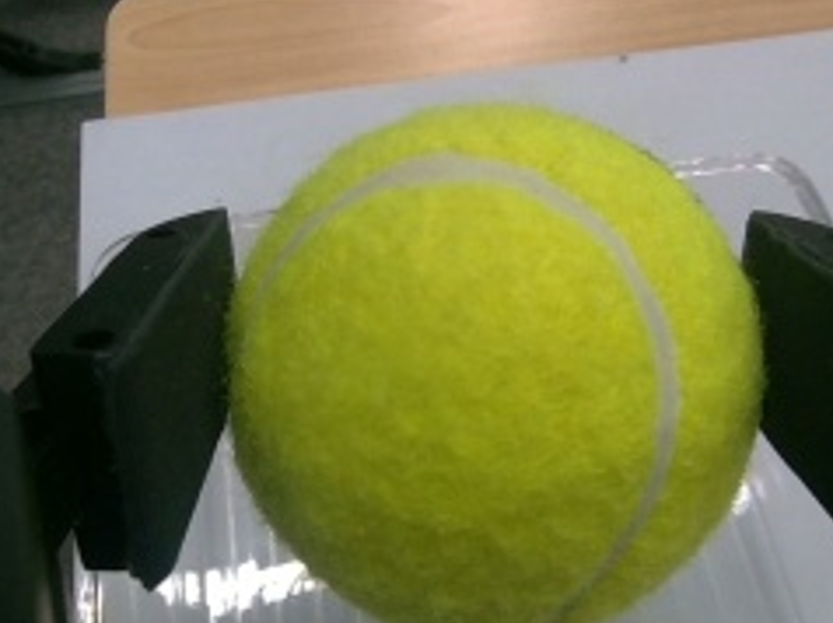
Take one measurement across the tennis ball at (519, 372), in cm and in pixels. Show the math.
True size ≈ 6.7 cm
Opposite edges: (231, 383), (762, 363)
Size in the image = sqrt((762 - 231)^2 + (383 - 363)^2) = 531 px
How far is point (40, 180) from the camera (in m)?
1.091
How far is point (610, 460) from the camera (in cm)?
8.2
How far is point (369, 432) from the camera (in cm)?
8.4
